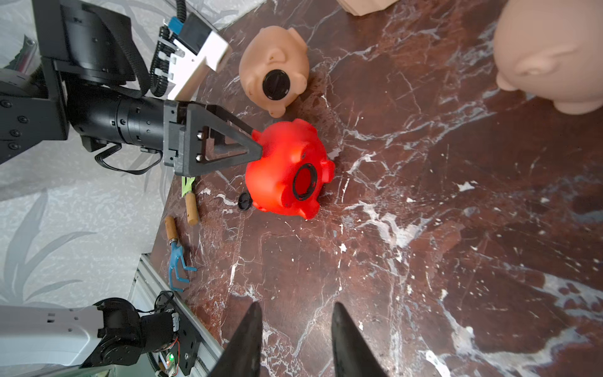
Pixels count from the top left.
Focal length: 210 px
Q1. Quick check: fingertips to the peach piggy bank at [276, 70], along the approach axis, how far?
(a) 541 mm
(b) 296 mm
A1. (b) 296 mm

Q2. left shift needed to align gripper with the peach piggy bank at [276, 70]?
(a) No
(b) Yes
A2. (b) Yes

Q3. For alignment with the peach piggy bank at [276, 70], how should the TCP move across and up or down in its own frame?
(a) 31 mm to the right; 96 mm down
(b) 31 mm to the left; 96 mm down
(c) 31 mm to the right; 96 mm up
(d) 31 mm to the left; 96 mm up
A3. (d) 31 mm to the left; 96 mm up

